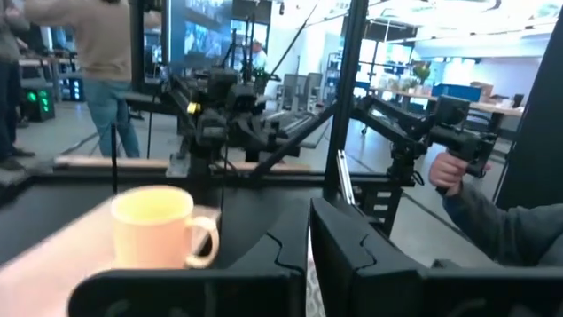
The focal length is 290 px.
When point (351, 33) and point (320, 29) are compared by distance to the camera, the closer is point (351, 33).
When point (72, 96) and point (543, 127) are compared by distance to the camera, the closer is point (543, 127).
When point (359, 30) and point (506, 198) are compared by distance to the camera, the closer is point (359, 30).
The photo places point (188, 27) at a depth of 1.1 metres.
